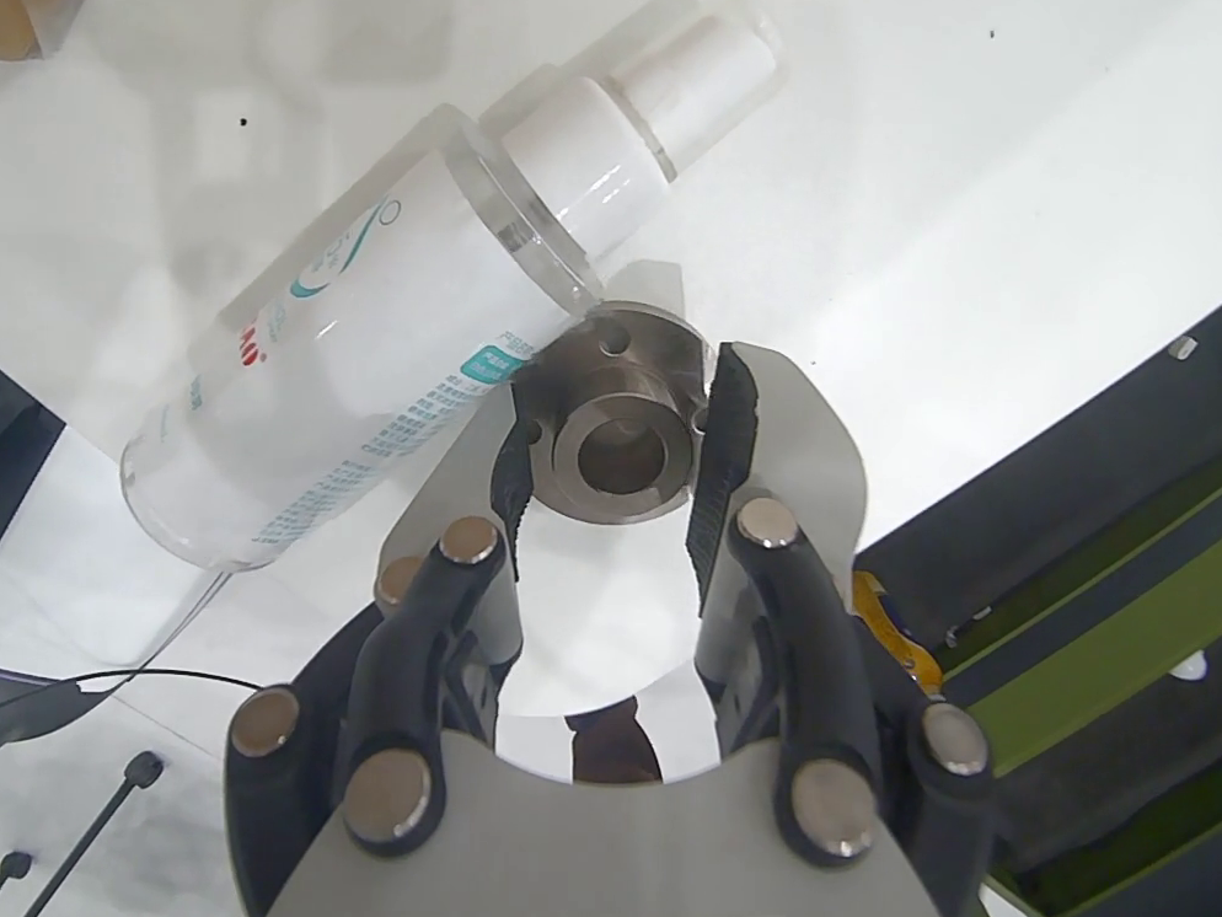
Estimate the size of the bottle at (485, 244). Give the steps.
Actual span ≈ 13.6 cm
Opposite edges: (176, 553), (716, 14)
Span in the image = √((716 − 176)² + (553 − 14)²) = 763 px
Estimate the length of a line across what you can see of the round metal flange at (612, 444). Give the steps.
Actual span ≈ 4.7 cm
Opposite edges: (612, 303), (612, 524)
Span in the image = 524 − 303 = 221 px
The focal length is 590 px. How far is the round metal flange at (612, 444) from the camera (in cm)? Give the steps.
Depth = focal length × actual span / span in the image = 590 × 4.7 / 221 = 12.5 cm
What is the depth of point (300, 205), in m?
0.124
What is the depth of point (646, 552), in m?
0.164
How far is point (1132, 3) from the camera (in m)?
0.113
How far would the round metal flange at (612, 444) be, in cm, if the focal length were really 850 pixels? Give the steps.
Depth = focal length × actual span / span in the image = 850 × 4.7 / 221 = 18.1 cm
